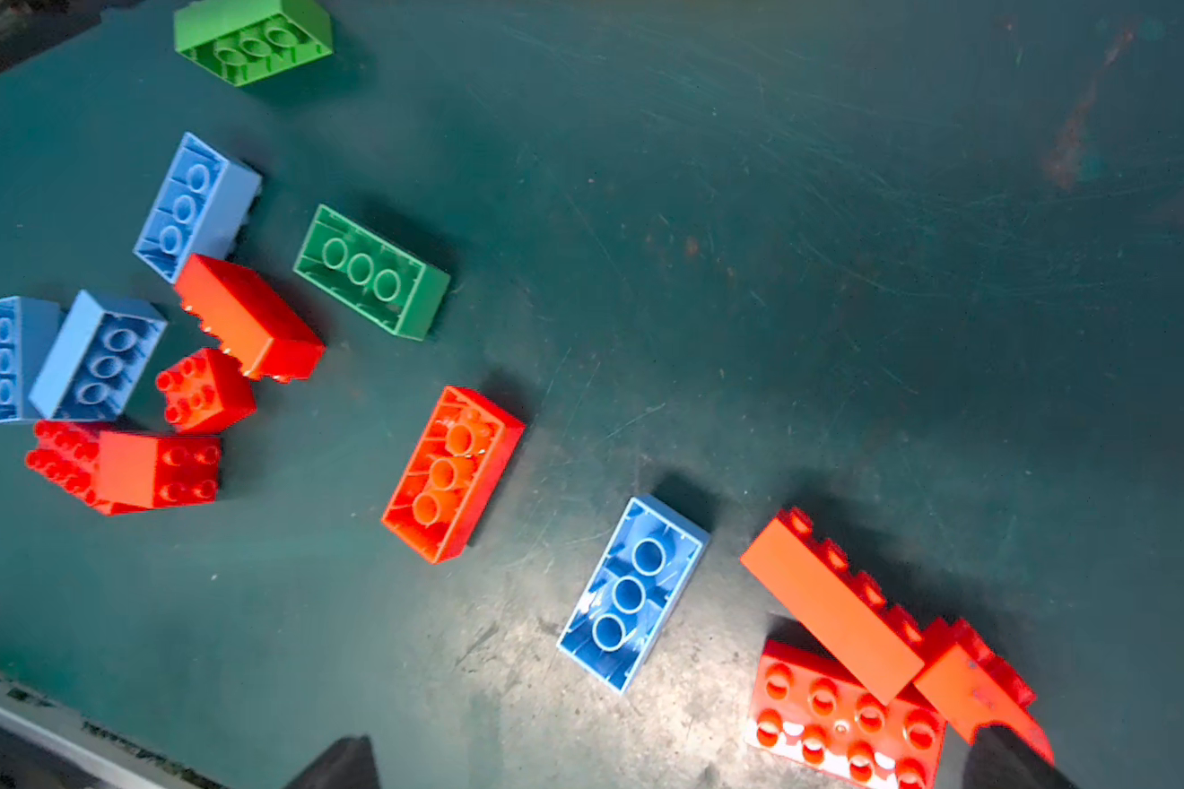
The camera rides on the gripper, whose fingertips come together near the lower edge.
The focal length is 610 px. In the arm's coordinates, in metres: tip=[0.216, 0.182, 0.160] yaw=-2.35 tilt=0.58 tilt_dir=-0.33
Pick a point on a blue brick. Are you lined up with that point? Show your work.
Blue brick: at (654, 551)
Spot straight below the gripper: (743, 585)
Offset right in the picture ~ -0.034 m
Offset up in the picture ~ 0.013 m
Picture right, in the arm's axes = (cos(yaw), sin(yaw)) = (cos(-2.35), sin(-2.35)) = (-0.703, -0.711)
Picture up, in the arm's axes = (-sin(yaw), cos(yaw)) = (0.711, -0.703)
Move = offset right * picture right + offset up * picture up = -0.034 * (-0.703, -0.711) + 0.013 * (0.711, -0.703) = (0.033, 0.015) m
Target = tip + move = (0.216, 0.182) + (0.033, 0.015) = (0.249, 0.197) m
Length of the move = sqrt(0.033**2 + 0.015**2) = 0.036 m
Lined up (within 0.02 m)? 0.036 >= 0.02, so no
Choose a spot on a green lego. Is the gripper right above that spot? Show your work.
Green lego: at (259, 29)
Spot straight below the gripper: (743, 585)
Offset right in the picture ~ -0.219 m
Offset up in the picture ~ 0.238 m
Picture right, in the arm's axes = (cos(yaw), sin(yaw)) = (cos(-2.35), sin(-2.35)) = (-0.703, -0.711)
Picture up, in the arm's axes = (-sin(yaw), cos(yaw)) = (0.711, -0.703)
Move = offset right * picture right + offset up * picture up = -0.219 * (-0.703, -0.711) + 0.238 * (0.711, -0.703) = (0.323, -0.012) m
Target = tip + move = (0.216, 0.182) + (0.323, -0.012) = (0.539, 0.170) m
Length of the move = sqrt(0.323**2 + (-0.012)**2) = 0.323 m
Lined up (within 0.02 m)? 0.323 >= 0.02, so no
